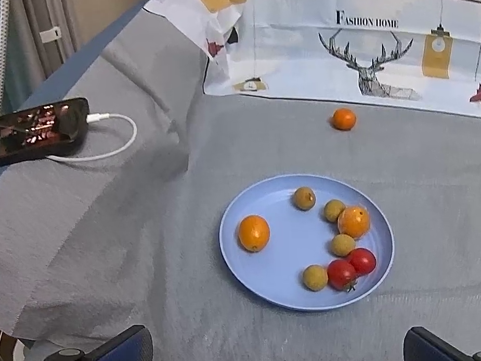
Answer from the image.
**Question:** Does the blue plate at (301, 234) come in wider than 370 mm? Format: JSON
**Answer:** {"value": false}

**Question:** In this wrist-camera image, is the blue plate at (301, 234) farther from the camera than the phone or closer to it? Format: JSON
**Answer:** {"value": "farther"}

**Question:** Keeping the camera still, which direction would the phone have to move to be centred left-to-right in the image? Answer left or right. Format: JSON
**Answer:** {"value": "right"}

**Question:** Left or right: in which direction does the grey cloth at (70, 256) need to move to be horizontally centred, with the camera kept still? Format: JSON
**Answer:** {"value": "right"}

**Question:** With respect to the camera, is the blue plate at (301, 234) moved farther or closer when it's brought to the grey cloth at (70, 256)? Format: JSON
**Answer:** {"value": "closer"}

